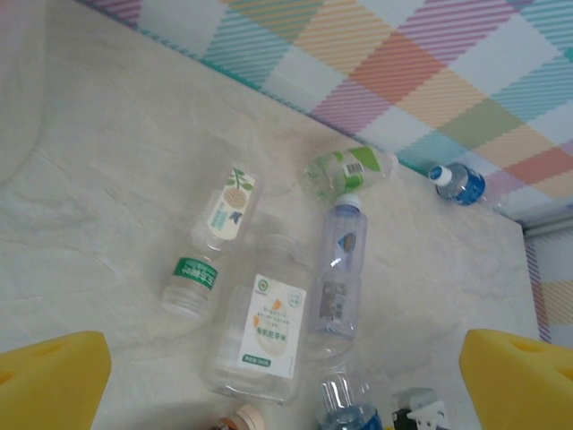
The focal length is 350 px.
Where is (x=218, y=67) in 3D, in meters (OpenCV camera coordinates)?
(-0.087, -0.204, 0.481)

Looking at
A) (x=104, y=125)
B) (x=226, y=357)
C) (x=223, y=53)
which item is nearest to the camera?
(x=226, y=357)

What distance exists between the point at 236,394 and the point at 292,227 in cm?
20.8

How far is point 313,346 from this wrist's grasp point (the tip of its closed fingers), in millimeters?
343

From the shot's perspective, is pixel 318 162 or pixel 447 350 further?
pixel 447 350

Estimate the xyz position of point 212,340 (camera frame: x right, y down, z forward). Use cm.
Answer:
(-7.0, 12.6, 35.6)

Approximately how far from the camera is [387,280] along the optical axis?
50.5cm

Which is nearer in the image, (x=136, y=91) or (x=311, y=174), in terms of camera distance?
(x=136, y=91)

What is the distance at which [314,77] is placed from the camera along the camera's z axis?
47.9 cm

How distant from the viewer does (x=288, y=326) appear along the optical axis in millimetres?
347

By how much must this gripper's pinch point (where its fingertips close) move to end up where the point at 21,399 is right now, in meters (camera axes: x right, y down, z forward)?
(-0.048, -0.002, -0.029)

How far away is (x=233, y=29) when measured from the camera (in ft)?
1.400

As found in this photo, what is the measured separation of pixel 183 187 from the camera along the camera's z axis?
1.284 ft

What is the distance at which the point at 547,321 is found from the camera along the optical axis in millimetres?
723

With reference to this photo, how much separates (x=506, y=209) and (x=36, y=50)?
81.8 centimetres

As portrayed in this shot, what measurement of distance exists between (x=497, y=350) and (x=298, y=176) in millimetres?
411

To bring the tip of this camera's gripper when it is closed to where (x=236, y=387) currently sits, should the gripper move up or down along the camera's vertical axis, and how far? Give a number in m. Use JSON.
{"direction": "down", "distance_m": 0.114}

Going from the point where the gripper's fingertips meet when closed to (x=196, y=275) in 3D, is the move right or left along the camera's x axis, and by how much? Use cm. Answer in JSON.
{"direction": "left", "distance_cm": 7.8}

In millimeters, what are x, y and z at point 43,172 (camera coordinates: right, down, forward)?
(-222, -41, 325)

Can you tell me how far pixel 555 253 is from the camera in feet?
2.449

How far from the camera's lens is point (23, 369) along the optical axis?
0.226 feet

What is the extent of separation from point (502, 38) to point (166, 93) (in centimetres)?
39.4

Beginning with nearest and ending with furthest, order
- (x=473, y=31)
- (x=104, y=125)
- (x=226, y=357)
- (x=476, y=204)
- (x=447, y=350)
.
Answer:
1. (x=226, y=357)
2. (x=104, y=125)
3. (x=473, y=31)
4. (x=447, y=350)
5. (x=476, y=204)

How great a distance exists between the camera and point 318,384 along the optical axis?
40.1 centimetres

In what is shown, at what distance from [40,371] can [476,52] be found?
19.73 inches

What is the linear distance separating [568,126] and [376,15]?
1.143 ft

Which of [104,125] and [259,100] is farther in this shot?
[259,100]
